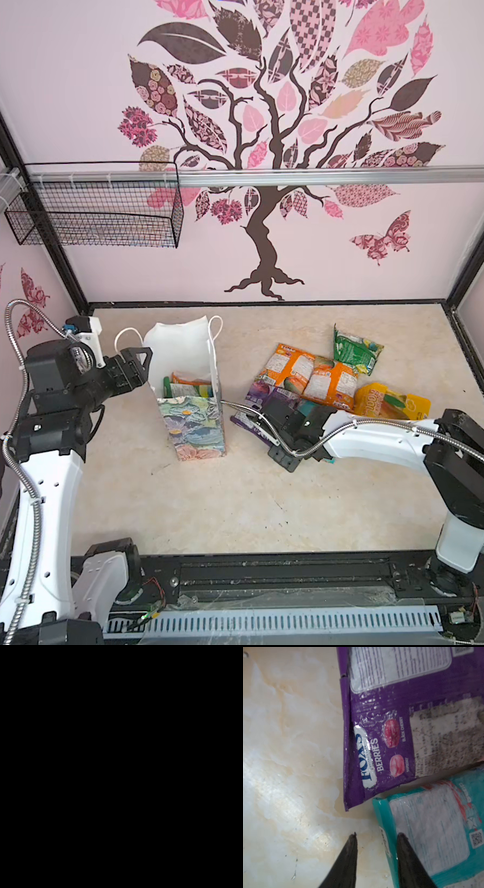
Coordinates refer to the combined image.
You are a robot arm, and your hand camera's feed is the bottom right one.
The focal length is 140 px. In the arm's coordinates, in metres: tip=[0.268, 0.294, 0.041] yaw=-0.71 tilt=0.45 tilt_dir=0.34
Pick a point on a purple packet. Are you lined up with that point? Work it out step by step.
Purple packet: at (419, 720)
Where the gripper would land: (366, 821)
Error right in the picture ≈ 0.028 m
Error up in the picture ≈ 0.076 m
Picture right, in the arm's axes = (cos(yaw), sin(yaw)) = (cos(-0.71), sin(-0.71)) = (0.758, -0.652)
Picture up, in the arm's axes = (-sin(yaw), cos(yaw)) = (0.652, 0.758)
Move = error right × picture right + error up × picture up = 0.028 × (0.758, -0.652) + 0.076 × (0.652, 0.758) = (0.071, 0.039) m
Goal = tip + move = (0.268, 0.294) + (0.071, 0.039) = (0.339, 0.333) m
Length of the move = √(0.071² + 0.039²) = 0.081 m
Lined up (within 0.02 m)? 0.081 ≥ 0.02, so no
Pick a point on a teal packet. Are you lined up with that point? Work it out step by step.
Teal packet: at (483, 816)
Where the gripper would land: (366, 821)
Error right in the picture ≈ 0.097 m
Error up in the picture ≈ 0.005 m
Picture right, in the arm's axes = (cos(yaw), sin(yaw)) = (cos(-0.71), sin(-0.71)) = (0.758, -0.652)
Picture up, in the arm's axes = (-sin(yaw), cos(yaw)) = (0.652, 0.758)
Move = error right × picture right + error up × picture up = 0.097 × (0.758, -0.652) + 0.005 × (0.652, 0.758) = (0.077, -0.059) m
Goal = tip + move = (0.268, 0.294) + (0.077, -0.059) = (0.345, 0.235) m
Length of the move = √(0.077² + (-0.059)²) = 0.097 m
Lined up (within 0.02 m)? 0.097 ≥ 0.02, so no
